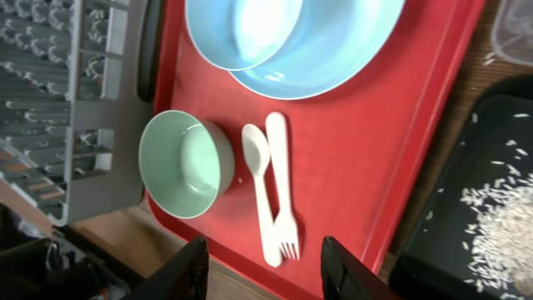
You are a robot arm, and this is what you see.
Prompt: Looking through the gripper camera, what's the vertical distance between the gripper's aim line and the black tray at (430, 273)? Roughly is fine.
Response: down by 12 cm

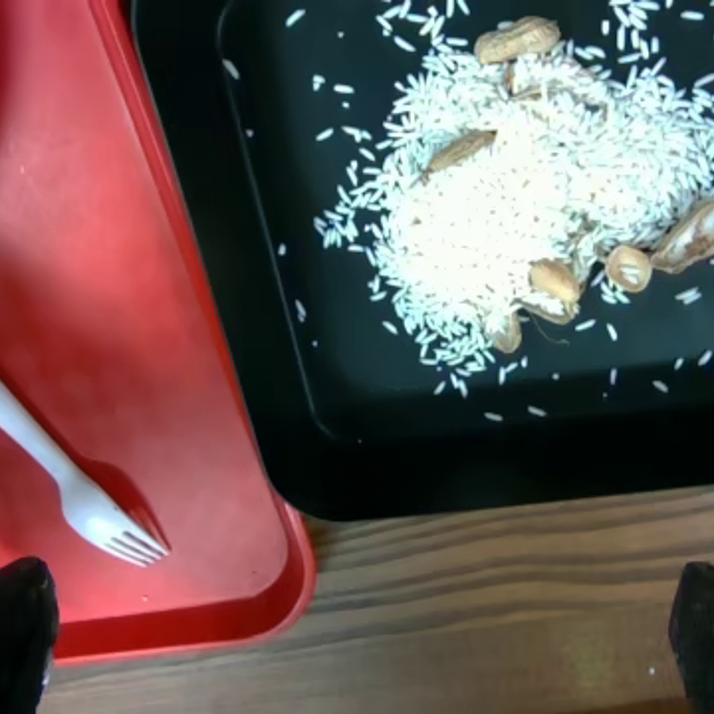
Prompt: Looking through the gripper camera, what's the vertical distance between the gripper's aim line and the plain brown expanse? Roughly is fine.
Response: down by 15 cm

